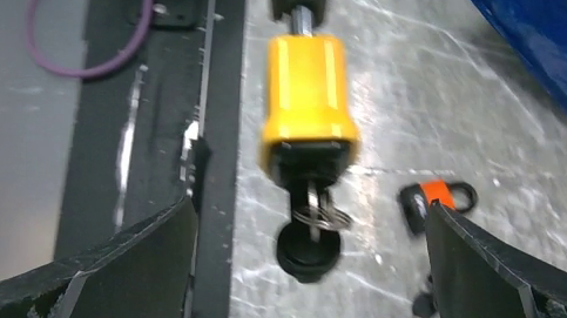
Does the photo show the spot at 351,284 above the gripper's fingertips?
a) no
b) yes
a
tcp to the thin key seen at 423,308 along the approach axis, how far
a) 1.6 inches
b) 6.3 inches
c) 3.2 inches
c
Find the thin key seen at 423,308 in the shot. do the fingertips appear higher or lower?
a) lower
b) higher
b
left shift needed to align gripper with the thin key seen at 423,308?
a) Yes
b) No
b
